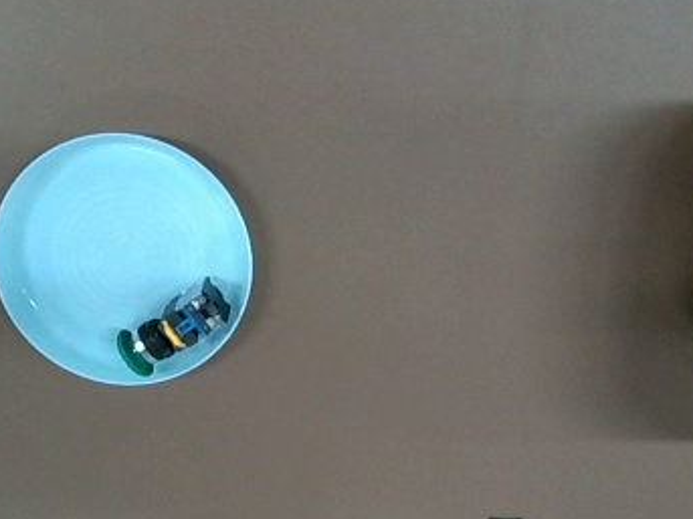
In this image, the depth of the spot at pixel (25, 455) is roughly 601 mm.
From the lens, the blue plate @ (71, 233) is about 554 mm away.
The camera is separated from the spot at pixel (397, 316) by 579 mm.
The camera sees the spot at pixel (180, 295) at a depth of 567 mm.
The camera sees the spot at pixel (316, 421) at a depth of 599 mm.
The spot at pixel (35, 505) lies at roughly 613 mm from the camera.
